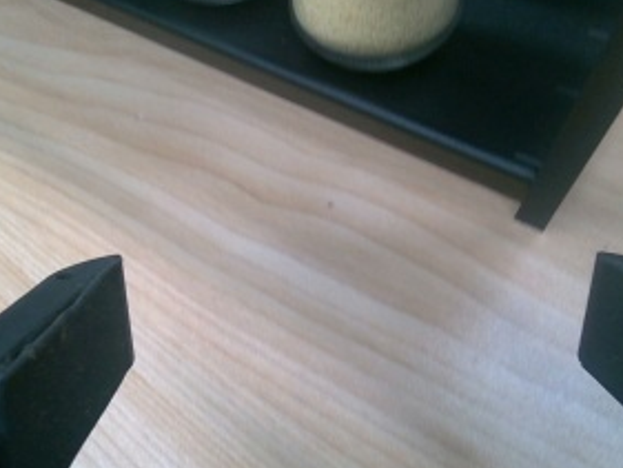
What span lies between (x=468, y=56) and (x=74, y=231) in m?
0.187

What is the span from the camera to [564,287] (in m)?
0.175

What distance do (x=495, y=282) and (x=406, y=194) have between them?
0.050 metres

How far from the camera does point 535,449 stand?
0.477 ft

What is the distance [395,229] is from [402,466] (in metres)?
0.086

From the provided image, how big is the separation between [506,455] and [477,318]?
0.148 ft

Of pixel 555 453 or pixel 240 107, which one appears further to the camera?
pixel 240 107

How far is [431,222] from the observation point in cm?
19.3

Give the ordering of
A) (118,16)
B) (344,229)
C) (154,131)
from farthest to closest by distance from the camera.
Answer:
(118,16) > (154,131) > (344,229)

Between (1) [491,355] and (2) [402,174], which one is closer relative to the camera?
(1) [491,355]

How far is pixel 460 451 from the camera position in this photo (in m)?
0.146

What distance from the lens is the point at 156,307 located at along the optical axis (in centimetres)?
17.4

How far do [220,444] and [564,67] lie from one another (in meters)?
0.209

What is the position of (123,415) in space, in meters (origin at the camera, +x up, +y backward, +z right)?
(-0.058, -0.152, -0.060)

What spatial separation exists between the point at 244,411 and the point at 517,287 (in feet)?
0.347

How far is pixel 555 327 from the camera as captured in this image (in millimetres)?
166

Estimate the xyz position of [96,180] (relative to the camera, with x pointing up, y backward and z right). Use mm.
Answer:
(23, -206, -92)

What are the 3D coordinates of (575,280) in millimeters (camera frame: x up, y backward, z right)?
(-17, -175, 96)

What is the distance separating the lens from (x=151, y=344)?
167 millimetres

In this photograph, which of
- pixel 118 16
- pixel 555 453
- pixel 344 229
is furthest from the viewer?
pixel 118 16

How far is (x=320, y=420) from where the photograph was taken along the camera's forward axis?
5.95 inches

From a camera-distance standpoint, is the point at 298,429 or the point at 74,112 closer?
the point at 298,429

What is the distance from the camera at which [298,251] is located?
0.187m
